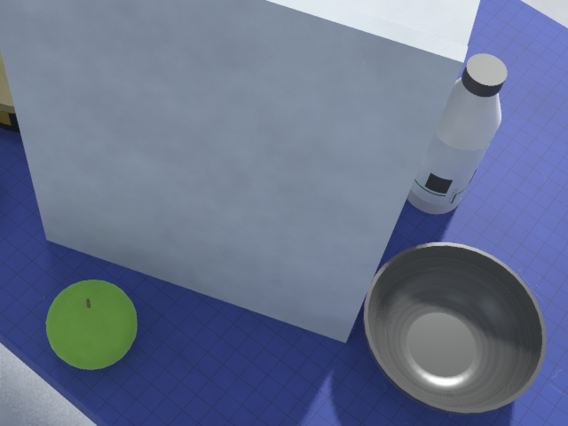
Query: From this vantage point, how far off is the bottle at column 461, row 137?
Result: 663 mm
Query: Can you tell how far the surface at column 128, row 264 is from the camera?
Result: 692 mm
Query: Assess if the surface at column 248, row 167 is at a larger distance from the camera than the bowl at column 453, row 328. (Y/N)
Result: N
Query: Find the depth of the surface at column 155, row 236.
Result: 639 mm
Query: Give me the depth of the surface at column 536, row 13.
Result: 895 mm
